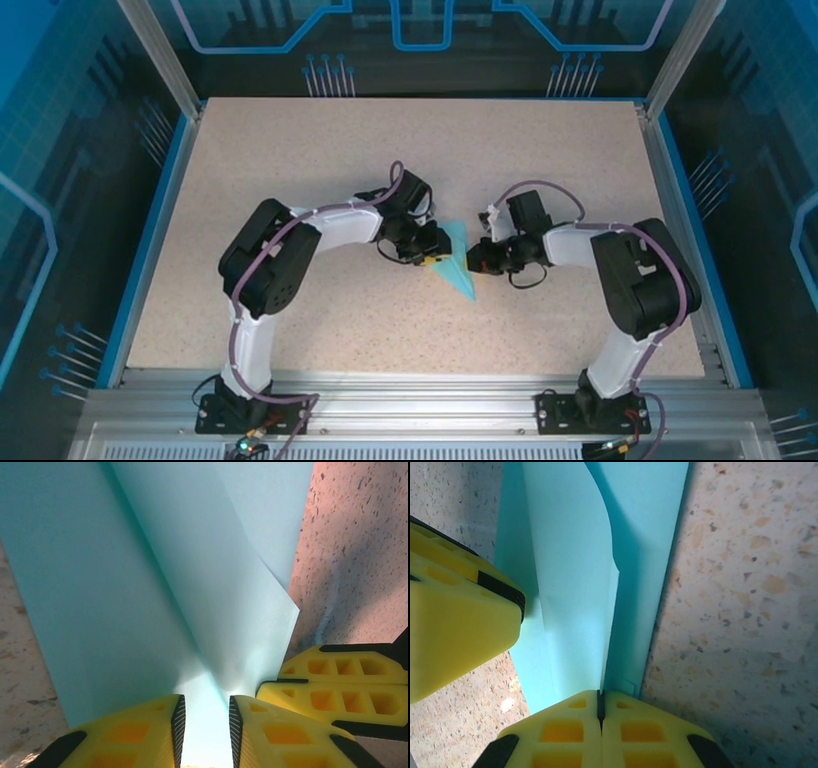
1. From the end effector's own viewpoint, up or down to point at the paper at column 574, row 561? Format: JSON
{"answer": "up"}
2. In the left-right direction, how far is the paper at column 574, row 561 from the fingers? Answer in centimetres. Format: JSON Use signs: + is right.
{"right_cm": -1.0}
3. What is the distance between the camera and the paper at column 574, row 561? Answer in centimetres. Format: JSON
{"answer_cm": 10.0}
